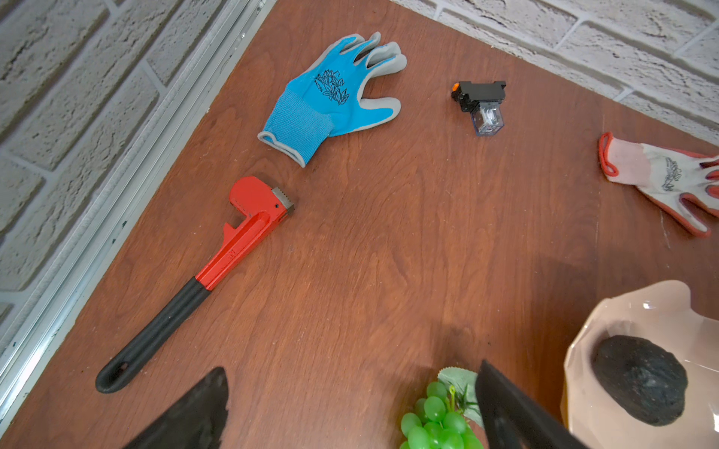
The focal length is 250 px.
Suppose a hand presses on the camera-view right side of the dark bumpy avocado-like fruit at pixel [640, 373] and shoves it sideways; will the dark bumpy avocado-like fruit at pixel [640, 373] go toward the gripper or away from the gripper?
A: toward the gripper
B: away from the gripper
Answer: A: toward the gripper
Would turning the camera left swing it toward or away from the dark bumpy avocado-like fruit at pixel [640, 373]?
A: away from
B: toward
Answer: A: away from
